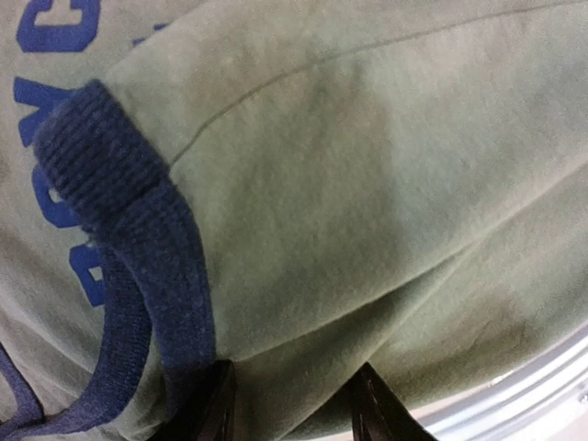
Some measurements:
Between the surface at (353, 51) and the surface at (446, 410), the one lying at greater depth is the surface at (446, 410).
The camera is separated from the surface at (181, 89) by 0.07 m.
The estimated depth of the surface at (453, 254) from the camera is 0.08 m.
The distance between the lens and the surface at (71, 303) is 0.09 m.
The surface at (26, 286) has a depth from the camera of 0.08 m.
